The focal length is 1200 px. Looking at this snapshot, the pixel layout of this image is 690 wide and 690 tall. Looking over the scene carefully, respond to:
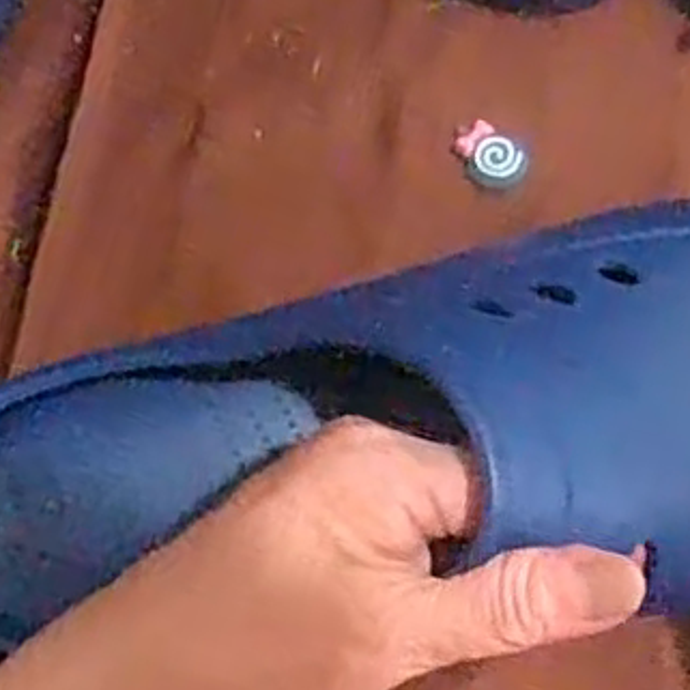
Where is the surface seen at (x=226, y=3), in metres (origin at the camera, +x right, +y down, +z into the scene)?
(-0.039, -0.113, 0.402)

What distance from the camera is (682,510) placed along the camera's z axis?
282 mm

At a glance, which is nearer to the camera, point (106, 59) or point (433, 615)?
point (433, 615)

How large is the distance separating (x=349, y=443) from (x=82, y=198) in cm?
16.3

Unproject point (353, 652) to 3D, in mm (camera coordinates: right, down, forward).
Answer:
(2, 64, 250)

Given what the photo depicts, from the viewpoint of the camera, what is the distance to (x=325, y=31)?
398 mm

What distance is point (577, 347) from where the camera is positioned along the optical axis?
303 mm

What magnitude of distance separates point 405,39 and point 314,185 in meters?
0.058

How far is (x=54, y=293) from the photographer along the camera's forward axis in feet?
1.259

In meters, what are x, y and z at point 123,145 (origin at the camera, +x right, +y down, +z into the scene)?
(-0.070, -0.064, 0.391)

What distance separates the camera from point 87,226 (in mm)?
387

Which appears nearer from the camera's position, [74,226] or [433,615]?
[433,615]

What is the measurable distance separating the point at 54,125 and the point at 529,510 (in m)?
0.217

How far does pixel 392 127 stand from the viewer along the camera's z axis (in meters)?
0.388

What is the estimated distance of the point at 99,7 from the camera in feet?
1.315

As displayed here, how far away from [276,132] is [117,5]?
0.223ft

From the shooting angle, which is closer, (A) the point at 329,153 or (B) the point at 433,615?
(B) the point at 433,615

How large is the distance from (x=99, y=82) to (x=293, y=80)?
0.204 ft

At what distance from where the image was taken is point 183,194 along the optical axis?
0.389 m

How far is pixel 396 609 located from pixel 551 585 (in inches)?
1.28

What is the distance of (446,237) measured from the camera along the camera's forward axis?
38.2 cm
